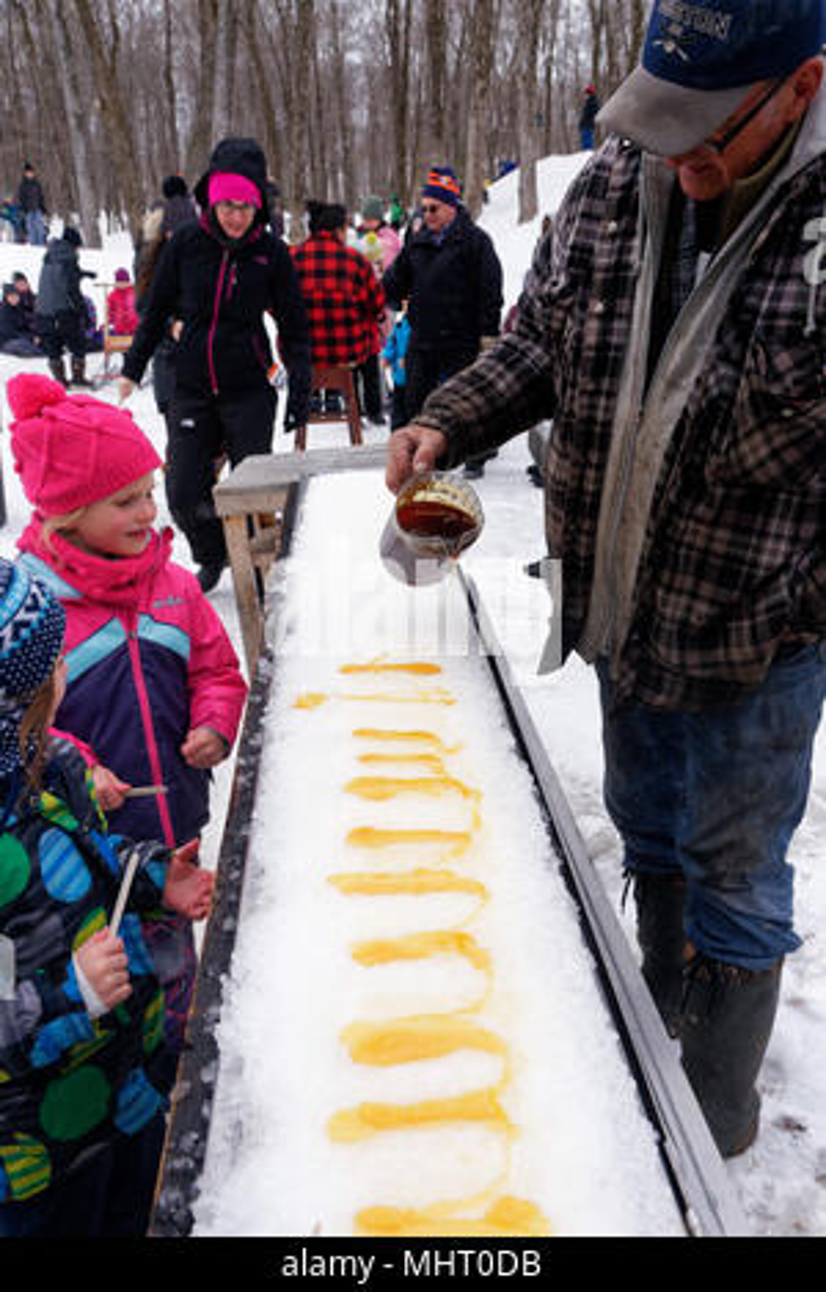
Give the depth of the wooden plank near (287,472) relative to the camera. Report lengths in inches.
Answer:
122.6 in
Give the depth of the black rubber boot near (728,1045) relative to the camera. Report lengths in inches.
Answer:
67.7 in
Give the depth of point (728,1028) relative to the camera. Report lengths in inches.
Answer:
67.3 in
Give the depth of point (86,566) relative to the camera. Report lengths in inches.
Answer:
71.1 in
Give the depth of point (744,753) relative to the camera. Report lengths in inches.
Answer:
62.0 in
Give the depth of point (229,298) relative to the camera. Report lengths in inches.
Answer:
132.0 in
